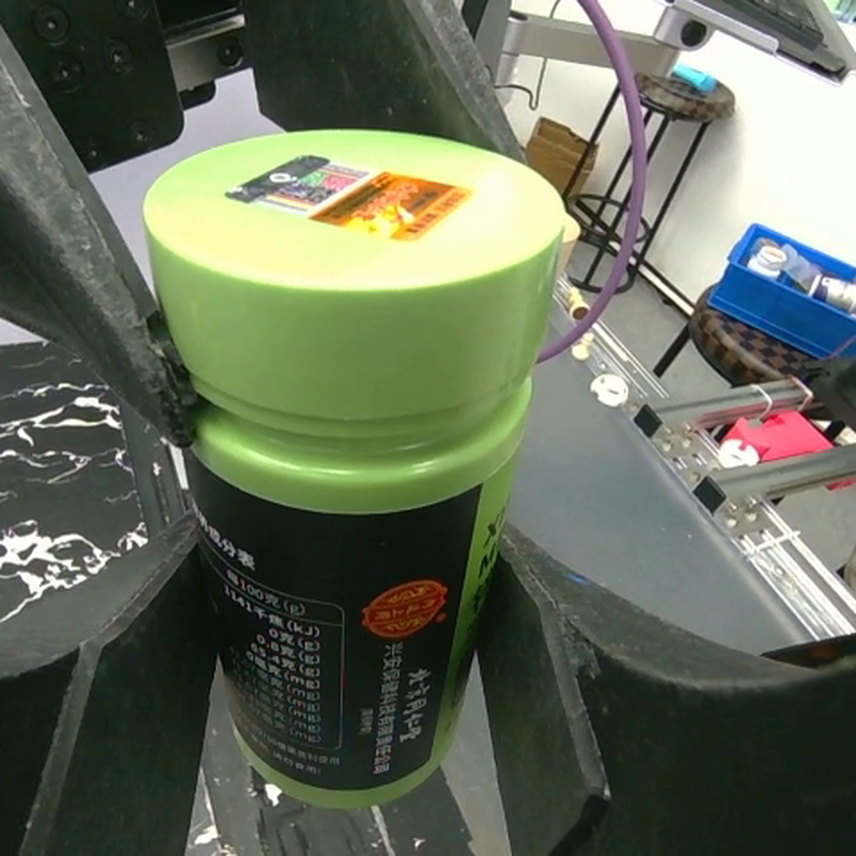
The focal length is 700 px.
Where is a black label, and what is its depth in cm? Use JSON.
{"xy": [336, 605], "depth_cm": 9.2}
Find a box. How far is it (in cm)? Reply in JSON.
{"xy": [557, 150], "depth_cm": 268.5}
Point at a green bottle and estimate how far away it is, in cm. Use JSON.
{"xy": [355, 280], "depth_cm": 6.5}
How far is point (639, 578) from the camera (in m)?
0.634
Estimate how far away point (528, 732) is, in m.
0.095
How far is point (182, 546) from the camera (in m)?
0.112
